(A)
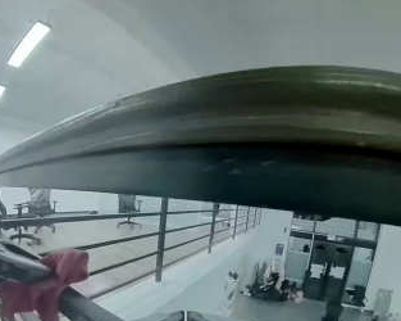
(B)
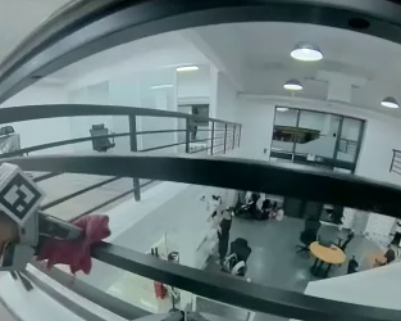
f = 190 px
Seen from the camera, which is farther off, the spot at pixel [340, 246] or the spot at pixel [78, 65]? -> The spot at pixel [78, 65].
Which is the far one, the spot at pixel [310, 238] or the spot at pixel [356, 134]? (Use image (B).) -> The spot at pixel [356, 134].
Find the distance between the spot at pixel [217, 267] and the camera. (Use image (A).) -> 7.2 feet.
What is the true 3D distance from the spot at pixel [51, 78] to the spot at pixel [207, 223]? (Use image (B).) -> 22.9 feet.
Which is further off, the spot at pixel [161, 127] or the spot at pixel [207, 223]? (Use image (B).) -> The spot at pixel [161, 127].
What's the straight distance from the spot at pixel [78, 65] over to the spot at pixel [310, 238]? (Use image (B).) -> 29.9 feet.
